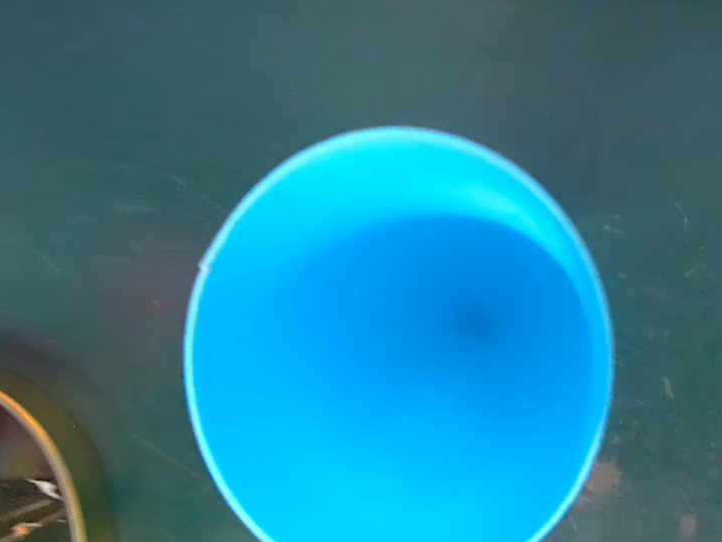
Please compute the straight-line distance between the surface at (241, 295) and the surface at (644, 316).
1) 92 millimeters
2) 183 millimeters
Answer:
2
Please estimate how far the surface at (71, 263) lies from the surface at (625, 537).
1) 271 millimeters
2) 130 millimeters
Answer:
1
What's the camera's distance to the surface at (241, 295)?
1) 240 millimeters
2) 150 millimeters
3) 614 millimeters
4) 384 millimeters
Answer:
2
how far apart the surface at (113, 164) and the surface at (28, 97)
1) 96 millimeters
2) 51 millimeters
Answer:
2
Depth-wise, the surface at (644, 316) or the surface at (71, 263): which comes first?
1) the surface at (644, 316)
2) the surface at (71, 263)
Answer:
1
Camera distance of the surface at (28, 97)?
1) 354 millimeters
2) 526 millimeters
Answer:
1
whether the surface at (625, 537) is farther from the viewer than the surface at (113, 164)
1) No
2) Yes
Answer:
1
